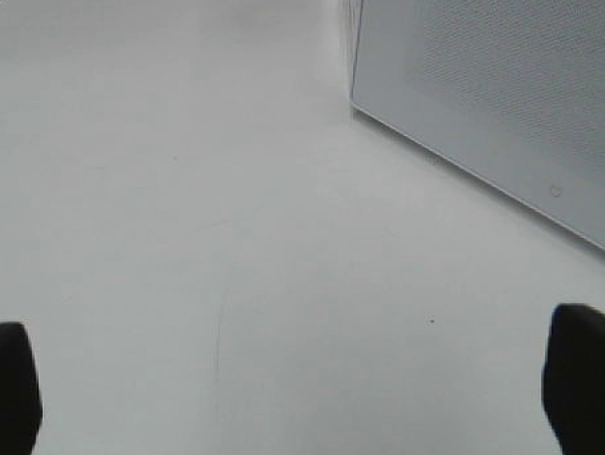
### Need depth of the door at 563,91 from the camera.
38.0 centimeters

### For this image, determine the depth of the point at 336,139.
51.2 centimeters

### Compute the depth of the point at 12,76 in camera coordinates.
55.2 centimeters

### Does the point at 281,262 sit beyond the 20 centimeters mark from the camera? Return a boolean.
true

